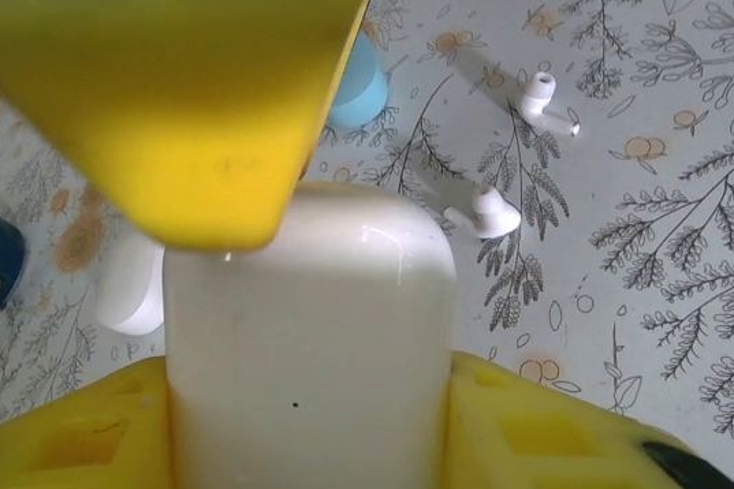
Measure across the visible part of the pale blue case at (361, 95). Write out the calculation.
Actual span: about 4.0 cm
Edges: (350, 127), (377, 54)
Span in the image = sqrt((377 - 350)^2 + (127 - 54)^2) = 78 px
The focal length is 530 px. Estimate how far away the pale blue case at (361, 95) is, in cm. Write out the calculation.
Depth = focal length * actual span / span in the image = 530 * 4.0 / 78 = 27.2 cm
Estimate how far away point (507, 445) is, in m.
0.061
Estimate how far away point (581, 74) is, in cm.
24.1
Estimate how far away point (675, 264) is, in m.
0.187
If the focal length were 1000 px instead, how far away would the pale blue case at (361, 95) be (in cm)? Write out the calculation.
Depth = focal length * actual span / span in the image = 1000 * 4.0 / 78 = 51.3 cm
